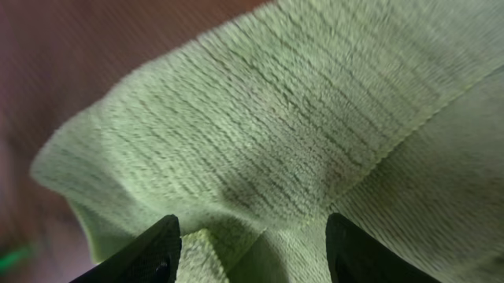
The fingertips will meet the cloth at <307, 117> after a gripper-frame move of 2.6 centimeters right, 3.2 centimeters up and 3.9 centimeters forward.
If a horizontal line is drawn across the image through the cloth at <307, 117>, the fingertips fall below it.
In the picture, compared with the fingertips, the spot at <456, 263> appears lower.
